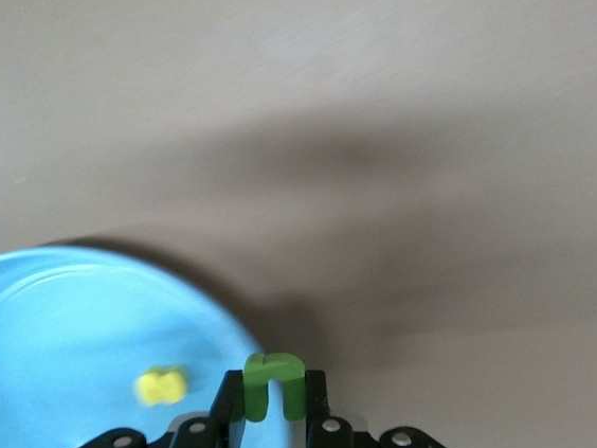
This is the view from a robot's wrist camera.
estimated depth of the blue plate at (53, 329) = 0.21 m
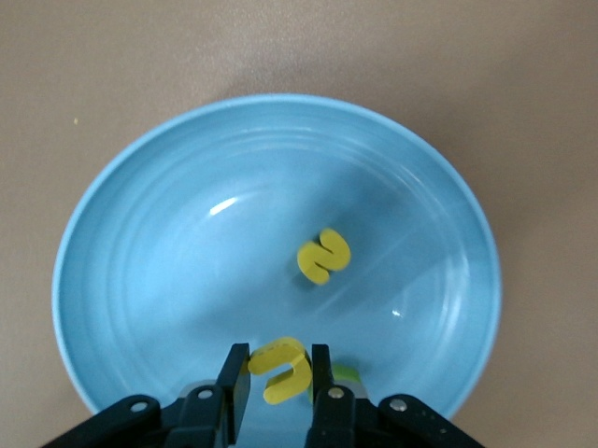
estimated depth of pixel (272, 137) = 0.15 m
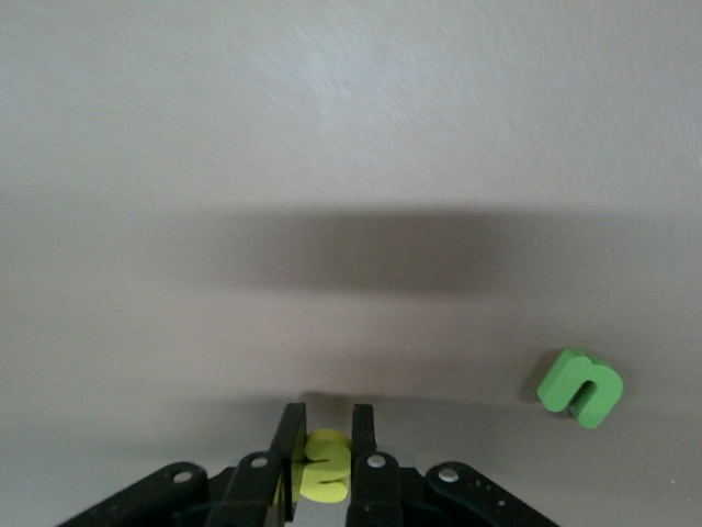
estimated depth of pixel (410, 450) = 0.17 m
